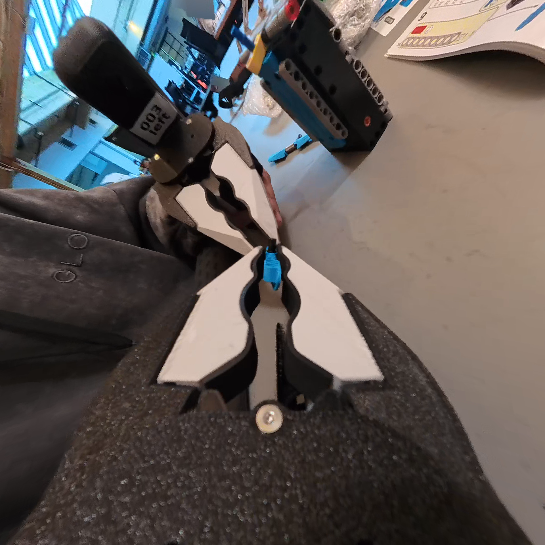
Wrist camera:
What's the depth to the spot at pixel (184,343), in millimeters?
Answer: 74 millimeters
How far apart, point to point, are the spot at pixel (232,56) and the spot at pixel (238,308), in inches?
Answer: 59.6 inches
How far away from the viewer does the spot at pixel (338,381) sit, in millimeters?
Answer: 63 millimeters
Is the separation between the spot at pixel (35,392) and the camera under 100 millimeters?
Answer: no
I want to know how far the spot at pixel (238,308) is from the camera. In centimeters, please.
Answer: 8.7 centimeters
